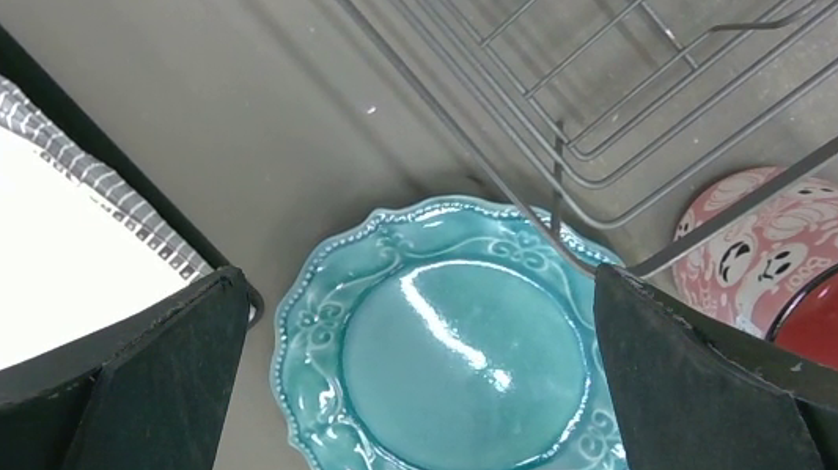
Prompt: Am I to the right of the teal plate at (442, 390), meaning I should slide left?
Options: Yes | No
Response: No

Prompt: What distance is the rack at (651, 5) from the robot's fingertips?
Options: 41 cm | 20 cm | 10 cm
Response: 20 cm

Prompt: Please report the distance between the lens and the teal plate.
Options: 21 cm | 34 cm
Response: 34 cm

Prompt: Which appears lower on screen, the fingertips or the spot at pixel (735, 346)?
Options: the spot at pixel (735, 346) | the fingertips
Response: the spot at pixel (735, 346)

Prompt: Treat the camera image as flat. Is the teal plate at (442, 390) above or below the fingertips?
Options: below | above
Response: below

